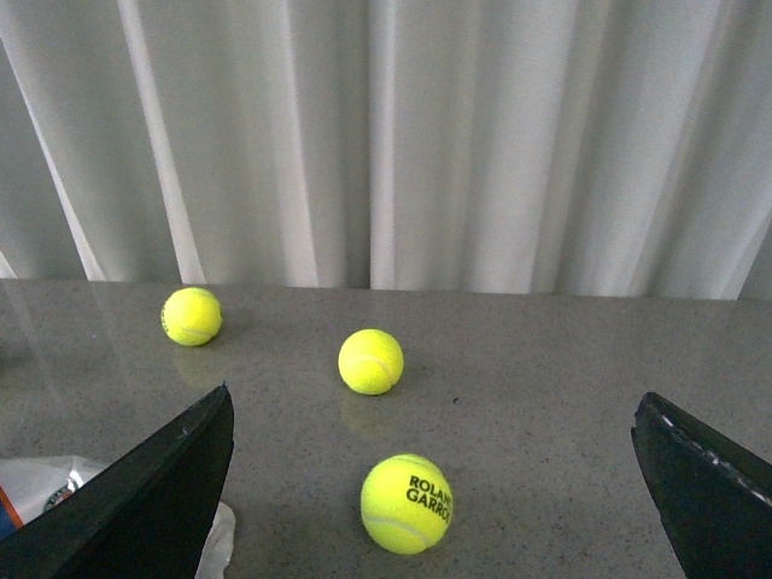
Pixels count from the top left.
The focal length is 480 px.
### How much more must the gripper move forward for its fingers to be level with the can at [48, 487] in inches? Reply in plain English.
About 5.2 inches.

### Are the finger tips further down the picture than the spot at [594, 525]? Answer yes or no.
No.

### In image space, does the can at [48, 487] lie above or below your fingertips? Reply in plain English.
The can at [48, 487] appears below the fingertips in the image.

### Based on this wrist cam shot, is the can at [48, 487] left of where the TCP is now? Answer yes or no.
yes

